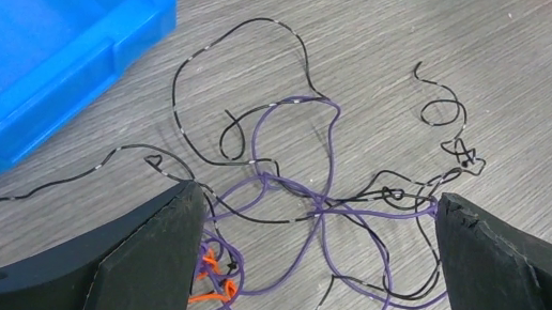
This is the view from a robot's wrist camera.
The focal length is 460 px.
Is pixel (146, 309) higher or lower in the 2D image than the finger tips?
lower
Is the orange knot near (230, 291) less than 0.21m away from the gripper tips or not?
yes
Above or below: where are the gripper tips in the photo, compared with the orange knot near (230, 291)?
above
